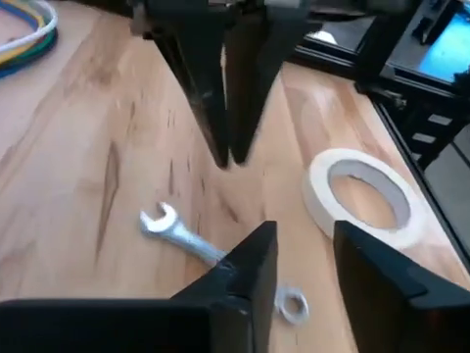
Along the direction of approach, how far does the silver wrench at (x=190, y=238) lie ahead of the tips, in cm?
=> Looks like 8.5 centimeters.
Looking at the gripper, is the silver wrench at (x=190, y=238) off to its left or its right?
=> Should be left.
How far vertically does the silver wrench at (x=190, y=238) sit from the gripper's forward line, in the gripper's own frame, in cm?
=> It's 5.2 centimeters down.
